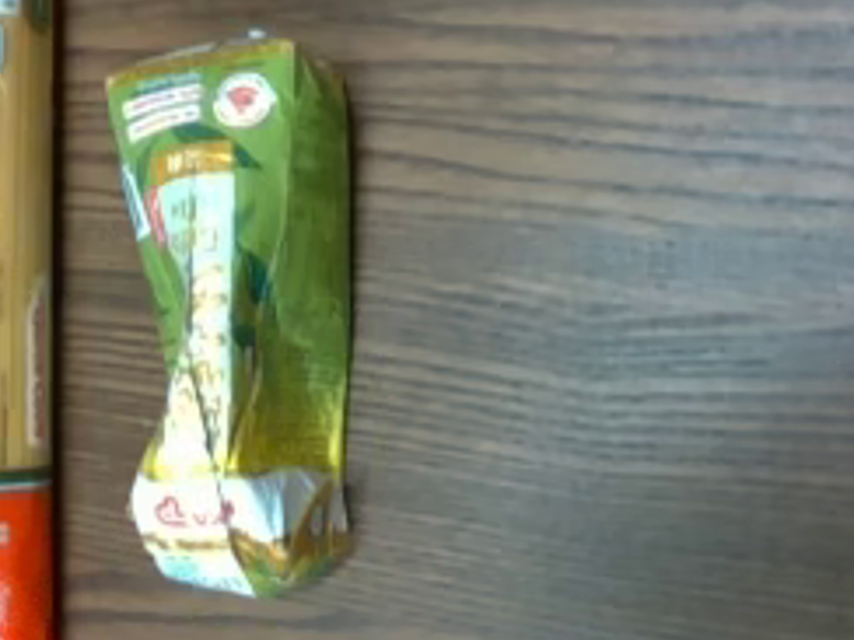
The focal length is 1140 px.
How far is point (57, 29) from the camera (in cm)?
34.3
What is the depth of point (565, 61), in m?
0.285
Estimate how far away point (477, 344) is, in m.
0.298
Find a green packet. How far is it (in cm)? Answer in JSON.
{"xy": [225, 110], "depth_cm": 27.6}
